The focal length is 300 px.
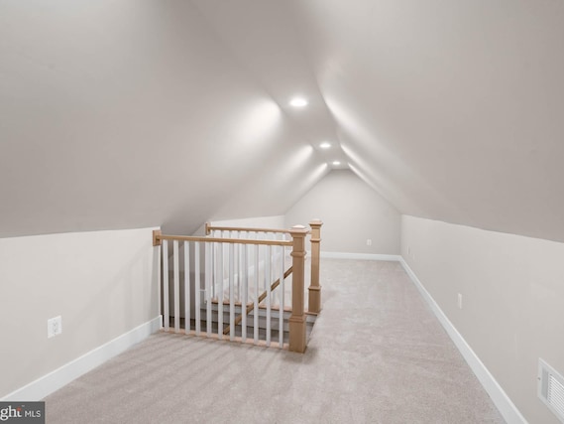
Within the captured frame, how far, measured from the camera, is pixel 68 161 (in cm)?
158

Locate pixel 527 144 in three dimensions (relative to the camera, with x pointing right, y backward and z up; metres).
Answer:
(0.74, -0.87, 0.20)

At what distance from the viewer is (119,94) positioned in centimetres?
149

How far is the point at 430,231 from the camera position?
3740 mm

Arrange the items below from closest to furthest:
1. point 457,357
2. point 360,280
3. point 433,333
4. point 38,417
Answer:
1. point 38,417
2. point 457,357
3. point 433,333
4. point 360,280

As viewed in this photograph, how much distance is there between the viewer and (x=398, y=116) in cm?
166

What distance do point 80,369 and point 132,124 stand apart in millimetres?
1751

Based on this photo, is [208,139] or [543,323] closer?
[543,323]

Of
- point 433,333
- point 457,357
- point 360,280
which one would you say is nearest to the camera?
point 457,357

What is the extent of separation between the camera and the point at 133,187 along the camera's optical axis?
2.15 m

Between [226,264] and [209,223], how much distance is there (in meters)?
0.71

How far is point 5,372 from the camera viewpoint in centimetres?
173

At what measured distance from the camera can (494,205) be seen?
4.86 ft

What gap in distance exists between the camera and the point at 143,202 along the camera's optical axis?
241 cm

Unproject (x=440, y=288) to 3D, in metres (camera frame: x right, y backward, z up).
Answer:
(1.71, -3.16, -0.82)

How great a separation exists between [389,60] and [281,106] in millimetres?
1809

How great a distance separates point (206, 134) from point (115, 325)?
1.69 m

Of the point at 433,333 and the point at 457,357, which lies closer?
the point at 457,357

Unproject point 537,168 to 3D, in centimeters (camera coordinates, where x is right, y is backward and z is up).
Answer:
(81, -91, 14)

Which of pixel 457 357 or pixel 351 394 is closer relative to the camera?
pixel 351 394

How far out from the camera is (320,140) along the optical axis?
4.20m

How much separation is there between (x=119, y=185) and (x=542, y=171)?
2.19m

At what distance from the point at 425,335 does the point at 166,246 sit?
261cm
